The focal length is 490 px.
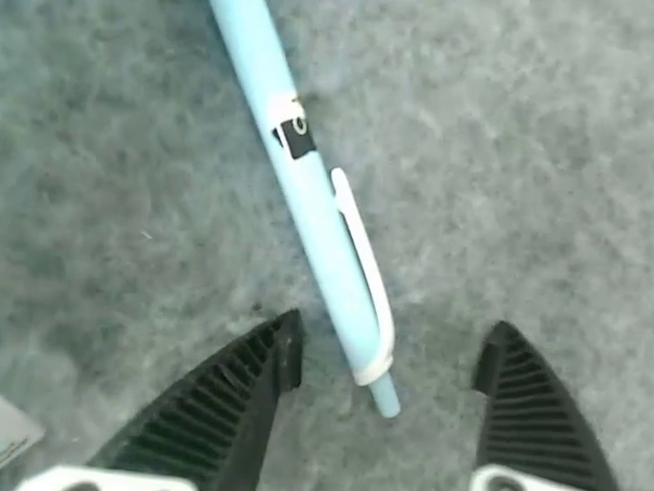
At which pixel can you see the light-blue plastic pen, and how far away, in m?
[300, 174], 0.116 m

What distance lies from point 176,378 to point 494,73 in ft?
0.379

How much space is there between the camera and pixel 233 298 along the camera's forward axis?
0.126 m

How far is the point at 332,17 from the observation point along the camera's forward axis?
0.124 m

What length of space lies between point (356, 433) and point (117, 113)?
10.3 centimetres

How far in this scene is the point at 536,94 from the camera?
13.3cm

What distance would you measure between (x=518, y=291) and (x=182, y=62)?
10.7 centimetres

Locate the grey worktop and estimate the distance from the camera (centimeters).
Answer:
(536,120), 13.3 centimeters

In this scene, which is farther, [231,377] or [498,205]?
[498,205]

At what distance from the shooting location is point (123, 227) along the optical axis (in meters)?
0.120

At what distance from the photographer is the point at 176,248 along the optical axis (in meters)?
0.123

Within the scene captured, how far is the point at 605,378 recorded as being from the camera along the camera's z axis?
0.143m

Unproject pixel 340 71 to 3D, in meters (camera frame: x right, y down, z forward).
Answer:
(0.003, -0.044, 0.125)

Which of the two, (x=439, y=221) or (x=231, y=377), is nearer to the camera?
(x=231, y=377)

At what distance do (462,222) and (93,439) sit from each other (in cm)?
11.1

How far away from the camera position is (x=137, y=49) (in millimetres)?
117

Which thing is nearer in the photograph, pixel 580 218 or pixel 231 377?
pixel 231 377

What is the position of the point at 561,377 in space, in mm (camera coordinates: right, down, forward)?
(68, 38, 141)

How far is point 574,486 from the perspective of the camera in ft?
0.257
